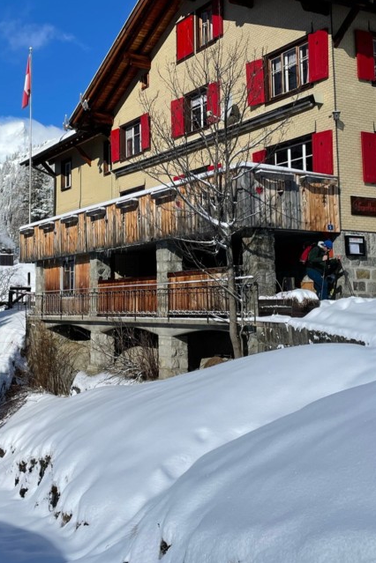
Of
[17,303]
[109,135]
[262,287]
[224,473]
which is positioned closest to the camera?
[224,473]

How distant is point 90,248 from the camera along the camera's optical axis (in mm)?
22983

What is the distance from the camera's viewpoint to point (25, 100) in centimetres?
3765

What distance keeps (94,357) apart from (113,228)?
4.61 metres

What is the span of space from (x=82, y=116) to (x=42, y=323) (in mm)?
9021

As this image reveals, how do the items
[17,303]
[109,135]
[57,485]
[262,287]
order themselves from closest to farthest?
1. [57,485]
2. [262,287]
3. [109,135]
4. [17,303]

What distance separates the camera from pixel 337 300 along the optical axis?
46.0 feet

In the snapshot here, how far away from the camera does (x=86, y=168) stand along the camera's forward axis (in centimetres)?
3058

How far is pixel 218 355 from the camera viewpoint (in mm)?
20267

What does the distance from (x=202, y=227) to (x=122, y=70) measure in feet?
39.9

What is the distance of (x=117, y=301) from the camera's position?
21.4 m

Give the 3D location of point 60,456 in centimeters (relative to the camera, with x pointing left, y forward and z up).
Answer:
(220, 1184, -300)

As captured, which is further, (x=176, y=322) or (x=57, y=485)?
(x=176, y=322)

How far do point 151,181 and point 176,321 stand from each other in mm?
8243

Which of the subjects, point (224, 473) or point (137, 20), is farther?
point (137, 20)

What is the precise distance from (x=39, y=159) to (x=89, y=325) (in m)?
13.2

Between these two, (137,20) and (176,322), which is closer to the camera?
(176,322)

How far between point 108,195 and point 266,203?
13.5m

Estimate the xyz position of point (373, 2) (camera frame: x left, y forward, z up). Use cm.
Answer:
(-501, 1783, 752)

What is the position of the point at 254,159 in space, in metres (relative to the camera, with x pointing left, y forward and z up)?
(-2.01, 20.24, 3.70)

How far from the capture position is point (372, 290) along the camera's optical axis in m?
17.9

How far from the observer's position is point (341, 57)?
17911 mm

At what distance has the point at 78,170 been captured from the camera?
3133cm
